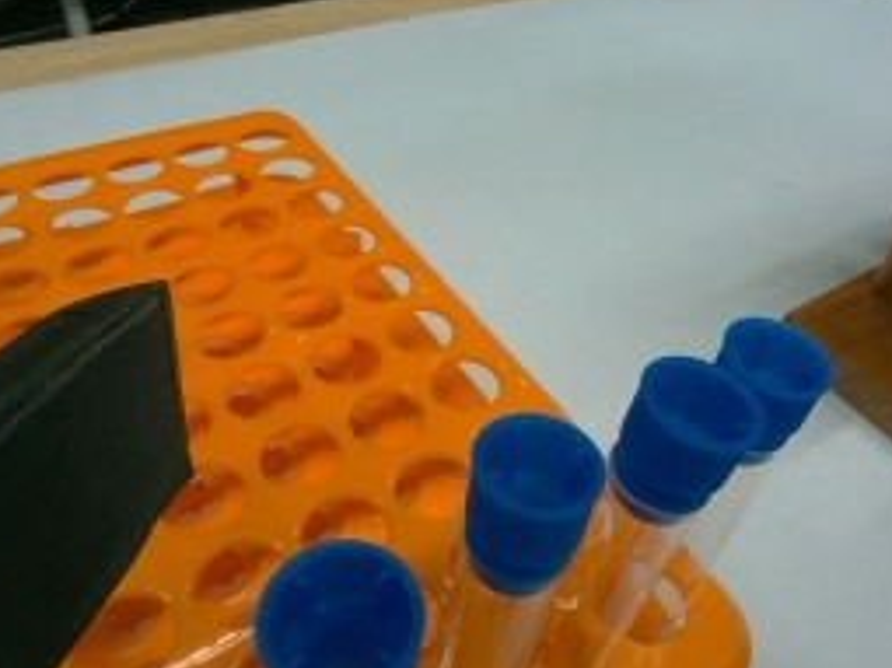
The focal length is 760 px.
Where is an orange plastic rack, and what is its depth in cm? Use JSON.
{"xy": [348, 375], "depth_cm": 20.6}
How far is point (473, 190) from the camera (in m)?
0.35
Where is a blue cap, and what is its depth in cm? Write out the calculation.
Position in the image: (337, 624)
Opposite edges: (257, 620), (421, 620)
Apparent size = 421 − 257 = 164 px
True size ≈ 1.6 cm
Depth = focal length × true size ÷ apparent size = 760 × 1.6 ÷ 164 = 7.4 cm
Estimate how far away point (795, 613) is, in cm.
20.7
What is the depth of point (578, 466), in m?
0.09
